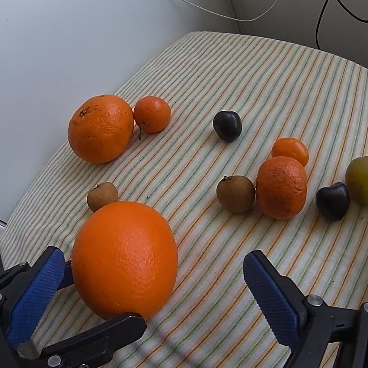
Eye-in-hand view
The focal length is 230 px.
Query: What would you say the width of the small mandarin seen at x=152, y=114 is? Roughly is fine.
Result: 4 centimeters
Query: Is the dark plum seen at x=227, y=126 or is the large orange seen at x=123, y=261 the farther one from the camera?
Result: the dark plum
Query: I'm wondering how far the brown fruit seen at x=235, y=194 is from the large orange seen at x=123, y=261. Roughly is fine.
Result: 8 centimeters
